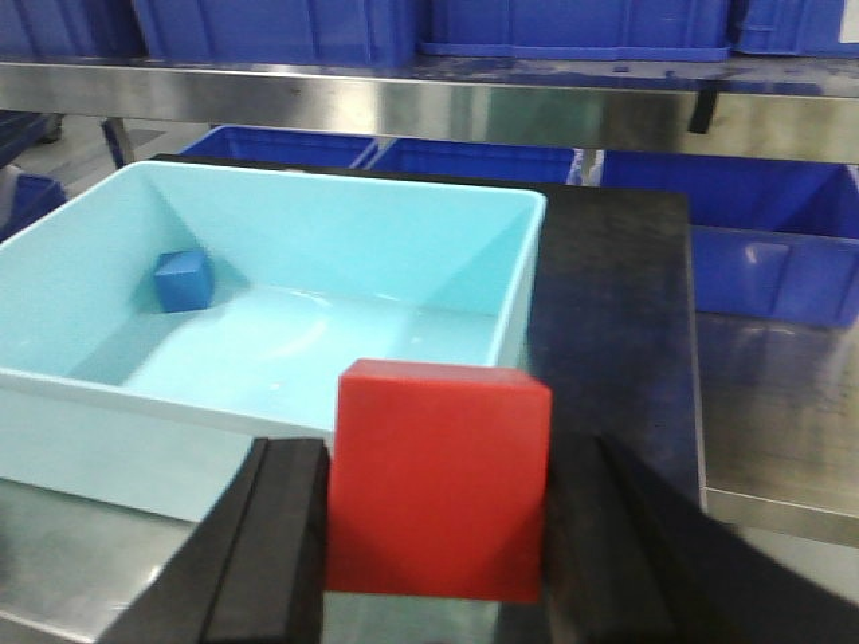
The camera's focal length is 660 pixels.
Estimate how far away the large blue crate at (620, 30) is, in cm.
71.6
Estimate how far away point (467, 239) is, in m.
0.454
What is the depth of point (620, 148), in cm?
61.3
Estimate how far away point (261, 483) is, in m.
0.097
